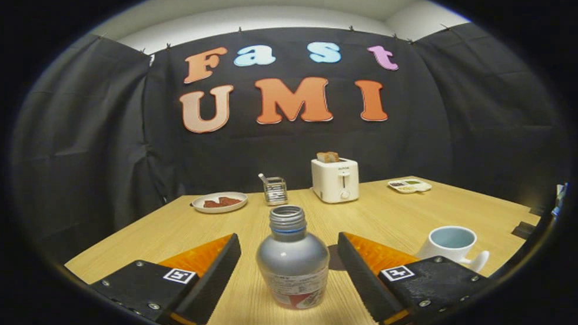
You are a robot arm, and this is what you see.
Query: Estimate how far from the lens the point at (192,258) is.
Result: approx. 96 millimeters
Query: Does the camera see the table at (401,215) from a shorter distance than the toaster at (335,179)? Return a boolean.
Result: true
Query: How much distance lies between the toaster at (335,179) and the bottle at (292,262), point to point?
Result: approx. 461 millimeters
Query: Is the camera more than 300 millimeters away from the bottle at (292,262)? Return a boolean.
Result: false
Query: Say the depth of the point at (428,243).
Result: approx. 191 millimeters
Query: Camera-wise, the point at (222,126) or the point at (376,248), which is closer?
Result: the point at (376,248)
